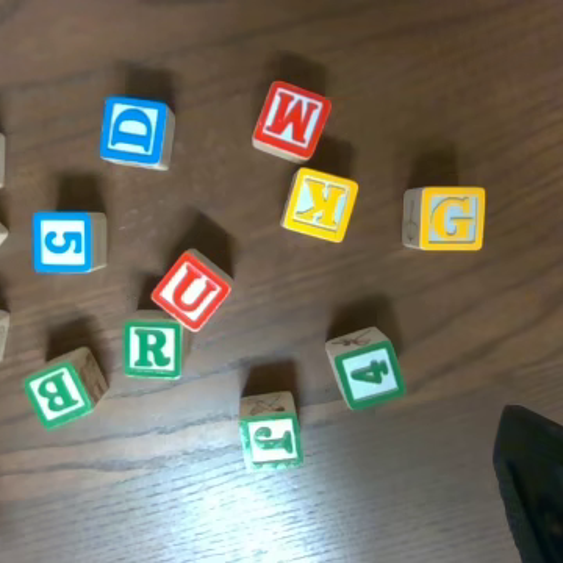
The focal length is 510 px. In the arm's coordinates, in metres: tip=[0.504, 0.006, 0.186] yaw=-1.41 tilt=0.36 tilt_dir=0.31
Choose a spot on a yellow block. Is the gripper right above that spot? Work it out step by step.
Yellow block: at (324, 193)
Where the gripper would land: (241, 317)
Offset right in the image ≈ 0.040 m
Offset up in the image ≈ 0.065 m
Image right, in the arm's axes = (cos(yaw), sin(yaw)) = (cos(-1.41), sin(-1.41)) = (0.160, -0.987)
Image up, in the arm's axes = (-sin(yaw), cos(yaw)) = (0.987, 0.160)
Move = offset right × image right + offset up × image up = 0.040 × (0.160, -0.987) + 0.065 × (0.987, 0.160) = (0.071, -0.029) m
Target = tip + move = (0.504, 0.006) + (0.071, -0.029) = (0.575, -0.023) m
Length of the move = √(0.071² + (-0.029)²) = 0.077 m
Lined up (within 0.02 m)? 0.077 ≥ 0.02, so no
